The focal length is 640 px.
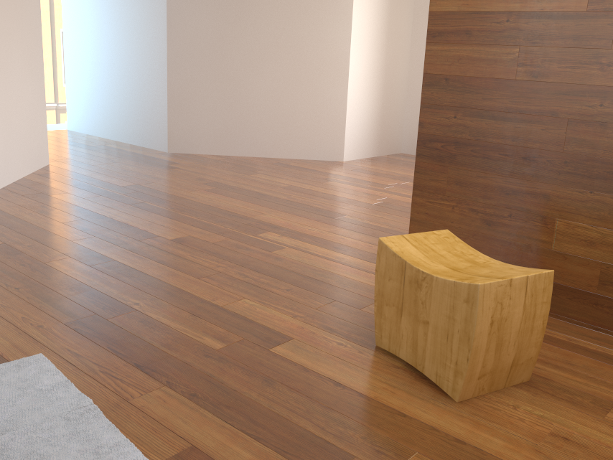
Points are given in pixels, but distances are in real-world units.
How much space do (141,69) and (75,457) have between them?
564 cm

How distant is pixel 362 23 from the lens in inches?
254

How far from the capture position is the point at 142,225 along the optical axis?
3970mm

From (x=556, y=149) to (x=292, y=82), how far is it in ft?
13.6

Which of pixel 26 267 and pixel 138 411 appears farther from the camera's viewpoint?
pixel 26 267

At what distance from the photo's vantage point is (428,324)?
86.2 inches

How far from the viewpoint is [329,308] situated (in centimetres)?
283

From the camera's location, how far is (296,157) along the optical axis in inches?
263

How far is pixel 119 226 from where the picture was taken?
3934mm

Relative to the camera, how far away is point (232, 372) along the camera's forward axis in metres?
2.23

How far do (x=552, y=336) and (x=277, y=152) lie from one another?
443 cm

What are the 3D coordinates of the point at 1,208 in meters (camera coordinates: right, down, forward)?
(-2.00, -0.14, 4.21)

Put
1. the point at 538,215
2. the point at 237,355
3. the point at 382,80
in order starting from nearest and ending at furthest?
the point at 237,355 → the point at 538,215 → the point at 382,80

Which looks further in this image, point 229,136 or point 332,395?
point 229,136

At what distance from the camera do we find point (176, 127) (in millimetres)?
6617

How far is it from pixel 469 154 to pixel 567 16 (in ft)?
2.38

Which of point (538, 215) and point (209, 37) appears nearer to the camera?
point (538, 215)

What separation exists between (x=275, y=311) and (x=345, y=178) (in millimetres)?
3172

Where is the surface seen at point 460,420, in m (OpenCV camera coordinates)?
(0.48, 0.60, 2.00)

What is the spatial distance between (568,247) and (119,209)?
288 centimetres

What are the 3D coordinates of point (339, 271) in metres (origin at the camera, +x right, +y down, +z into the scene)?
(0.17, 0.22, 3.31)

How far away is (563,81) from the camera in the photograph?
2.63 metres

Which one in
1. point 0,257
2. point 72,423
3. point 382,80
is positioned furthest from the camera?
point 382,80
